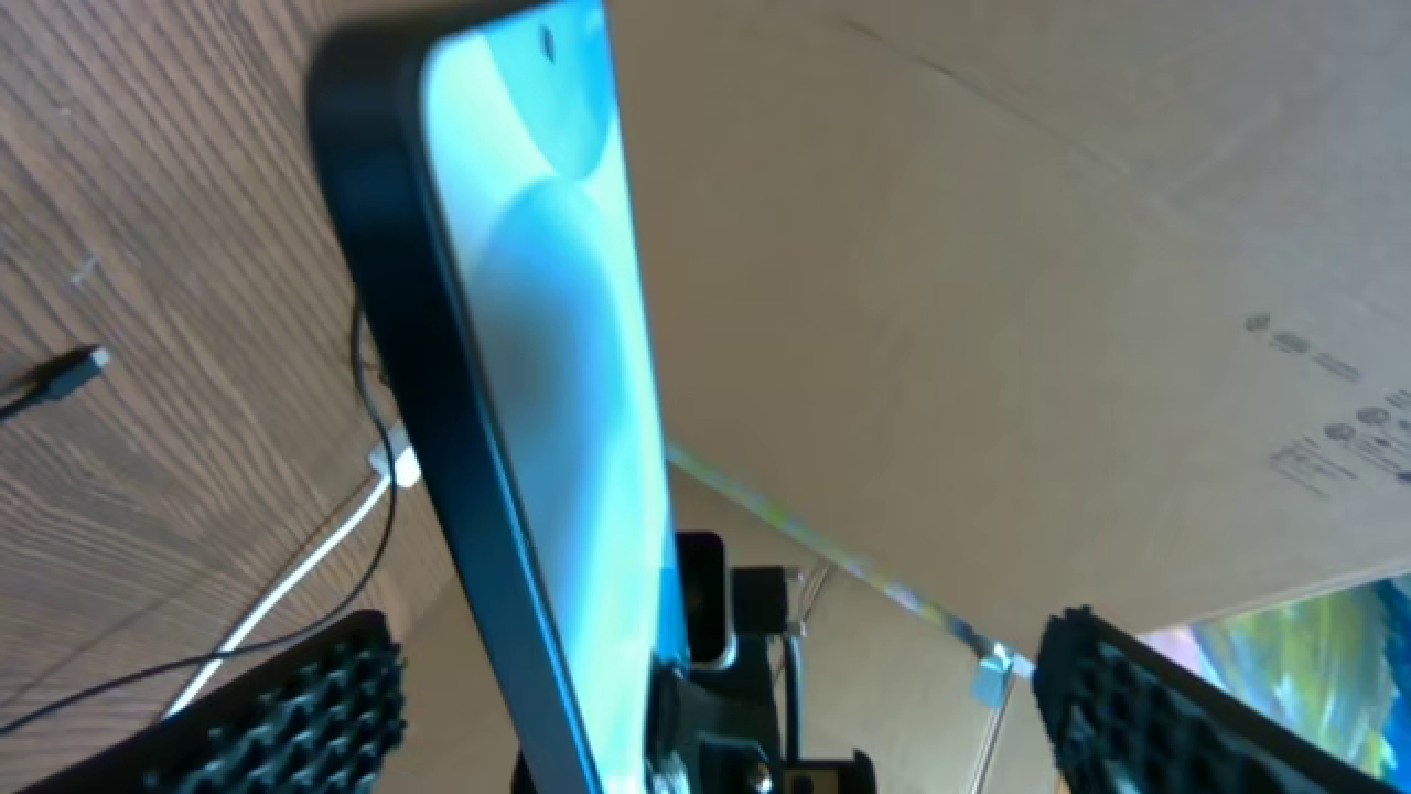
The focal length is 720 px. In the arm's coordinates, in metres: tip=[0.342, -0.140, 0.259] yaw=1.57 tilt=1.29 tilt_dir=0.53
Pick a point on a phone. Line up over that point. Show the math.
Phone: at (464, 95)
Where the gripper would land: (615, 601)
Error right in the picture: about 0.034 m, after correcting for the viewing angle (in raw pixels, the point is left of the landing spot)
Error up in the picture: about 0.051 m
Picture right, in the arm's axes = (cos(yaw), sin(yaw)) = (cos(1.57), sin(1.57)) = (0.001, 1.000)
Picture up, in the arm's axes = (-sin(yaw), cos(yaw)) = (-1.000, 0.001)
Move = error right * picture right + error up * picture up = 0.034 * (0.001, 1.000) + 0.051 * (-1.000, 0.001) = (-0.051, 0.034) m
New position = tip + move = (0.342, -0.140) + (-0.051, 0.034) = (0.291, -0.106) m
Length of the move = sqrt((-0.051)^2 + 0.034^2) = 0.061 m
Lined up before moving (within 0.02 m)? 0.061 >= 0.02, so no
